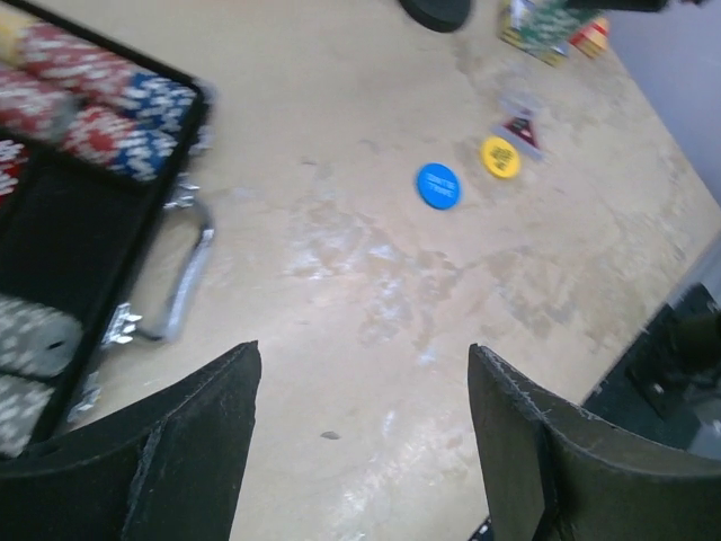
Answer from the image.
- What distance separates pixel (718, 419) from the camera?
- roughly 52 centimeters
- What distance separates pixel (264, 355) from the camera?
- roughly 38 centimeters
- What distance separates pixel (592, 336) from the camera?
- roughly 51 centimeters
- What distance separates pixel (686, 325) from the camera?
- roughly 53 centimeters
